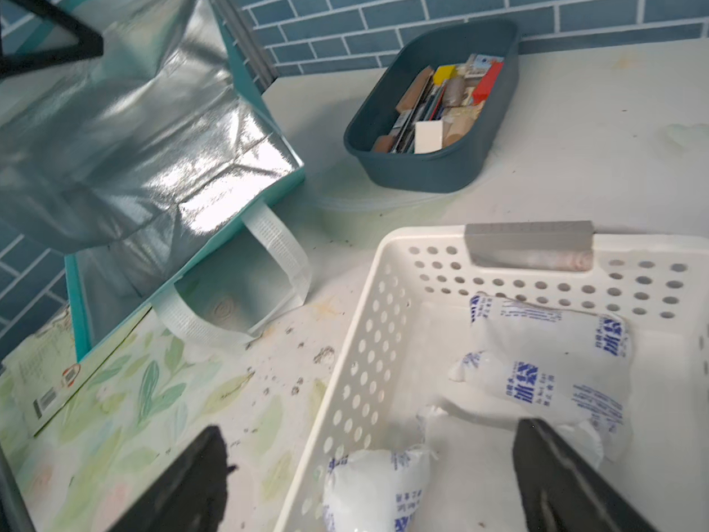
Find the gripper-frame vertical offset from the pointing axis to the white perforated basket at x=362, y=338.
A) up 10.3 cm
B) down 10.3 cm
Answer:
B) down 10.3 cm
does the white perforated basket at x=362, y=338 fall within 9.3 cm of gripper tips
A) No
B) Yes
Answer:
A) No
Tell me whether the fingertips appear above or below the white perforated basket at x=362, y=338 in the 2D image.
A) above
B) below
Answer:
B) below
